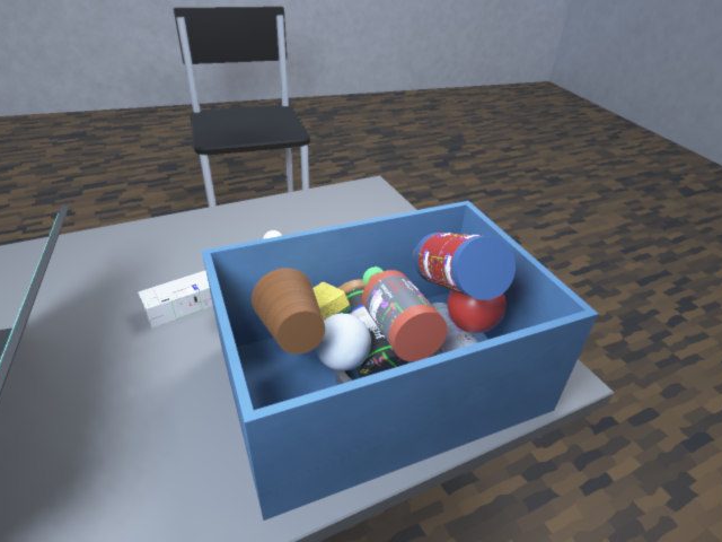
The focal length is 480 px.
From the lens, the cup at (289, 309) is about 18.9 in away.
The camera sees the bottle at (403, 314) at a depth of 20.1 in.
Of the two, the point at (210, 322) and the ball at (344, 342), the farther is the point at (210, 322).
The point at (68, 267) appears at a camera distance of 32.2 in.
